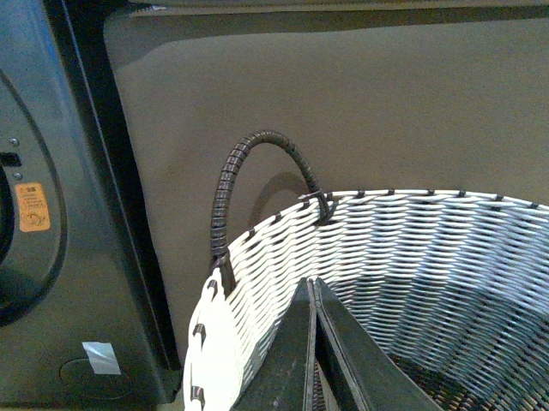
the white woven basket located at (258, 283) distance from lens:
30.1 cm
depth to the spot at pixel (132, 171):
37.6 cm
closest between the spot at pixel (279, 92) and the spot at pixel (531, 257):
The spot at pixel (279, 92)
depth reading for the spot at pixel (380, 96):
31.6 cm
